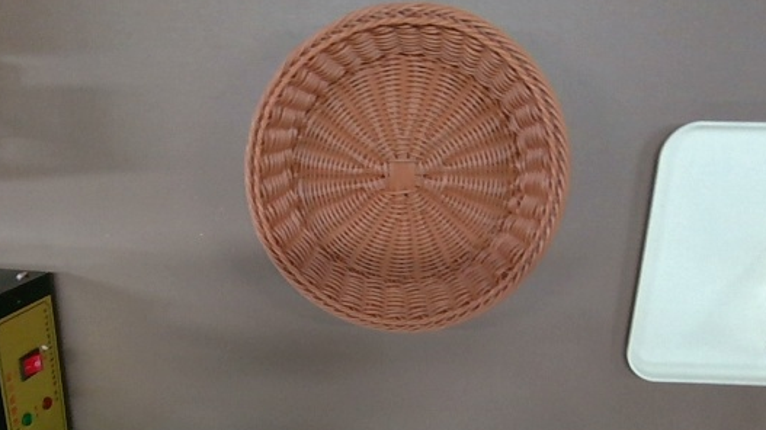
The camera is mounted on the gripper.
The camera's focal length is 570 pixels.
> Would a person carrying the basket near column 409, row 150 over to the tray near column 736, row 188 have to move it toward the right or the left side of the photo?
right
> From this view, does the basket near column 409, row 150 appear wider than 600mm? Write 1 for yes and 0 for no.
0
